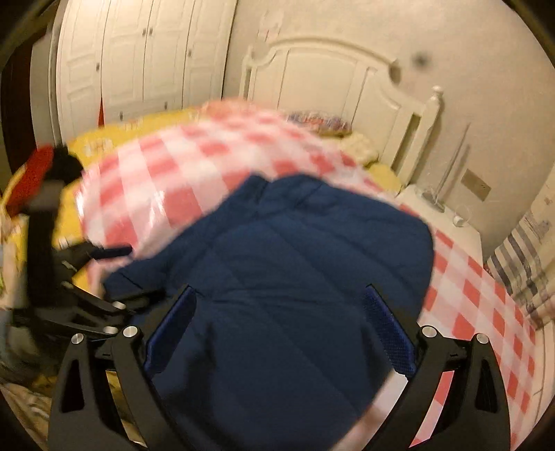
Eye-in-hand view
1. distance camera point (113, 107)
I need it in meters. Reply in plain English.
The z-distance from the camera to point (113, 107) is 1.135 m.
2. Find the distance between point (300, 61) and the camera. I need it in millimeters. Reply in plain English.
Looking through the camera, point (300, 61) is about 1077 mm away.
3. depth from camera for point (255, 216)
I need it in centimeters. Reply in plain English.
Point (255, 216) sits 19.9 cm from the camera.
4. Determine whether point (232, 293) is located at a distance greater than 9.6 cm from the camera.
yes
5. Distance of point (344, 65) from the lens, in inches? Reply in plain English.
Point (344, 65) has a depth from the camera of 36.0 in.
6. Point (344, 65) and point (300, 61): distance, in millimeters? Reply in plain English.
As the crow flies, point (344, 65) to point (300, 61) is 327 mm.
